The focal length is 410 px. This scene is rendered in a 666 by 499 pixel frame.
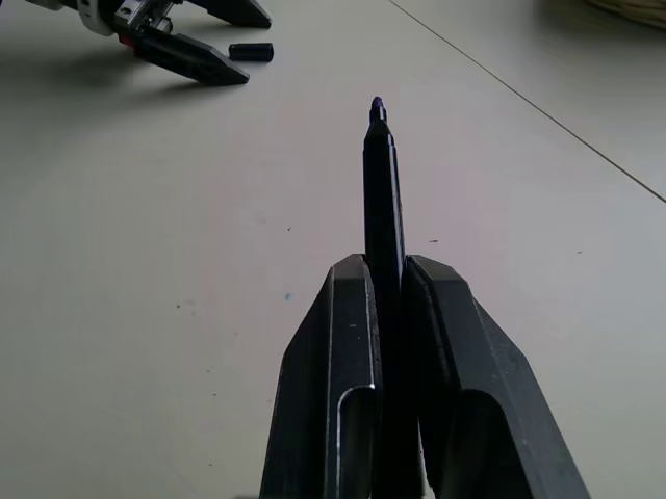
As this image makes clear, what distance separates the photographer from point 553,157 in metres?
0.264

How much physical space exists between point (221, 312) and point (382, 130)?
0.133 meters

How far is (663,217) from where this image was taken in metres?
0.232

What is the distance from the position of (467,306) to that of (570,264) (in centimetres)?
18.0

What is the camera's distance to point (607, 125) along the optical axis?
0.279m

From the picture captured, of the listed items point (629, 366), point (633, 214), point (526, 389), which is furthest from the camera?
point (633, 214)

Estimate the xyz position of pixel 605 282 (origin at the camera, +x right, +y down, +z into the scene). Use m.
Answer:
(0.142, 0.017, 0.208)

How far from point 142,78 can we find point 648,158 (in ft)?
1.226

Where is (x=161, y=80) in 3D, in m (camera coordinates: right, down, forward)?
(-0.134, -0.137, 0.330)

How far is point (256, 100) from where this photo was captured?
1.013 feet

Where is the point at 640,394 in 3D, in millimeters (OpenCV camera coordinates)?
(135, 63, 176)

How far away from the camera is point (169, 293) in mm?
210

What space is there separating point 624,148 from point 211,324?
0.279 m

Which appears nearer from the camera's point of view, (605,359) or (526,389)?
(526,389)

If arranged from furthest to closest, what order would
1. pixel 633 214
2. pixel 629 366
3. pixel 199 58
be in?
1. pixel 199 58
2. pixel 633 214
3. pixel 629 366

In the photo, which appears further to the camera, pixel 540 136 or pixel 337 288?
pixel 540 136

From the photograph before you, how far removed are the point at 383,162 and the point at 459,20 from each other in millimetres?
348

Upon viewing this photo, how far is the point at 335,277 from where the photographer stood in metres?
0.079

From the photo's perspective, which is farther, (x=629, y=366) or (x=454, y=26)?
(x=454, y=26)

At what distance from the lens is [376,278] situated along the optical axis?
0.282 feet

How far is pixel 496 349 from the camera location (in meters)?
0.064

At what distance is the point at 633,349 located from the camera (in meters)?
0.187
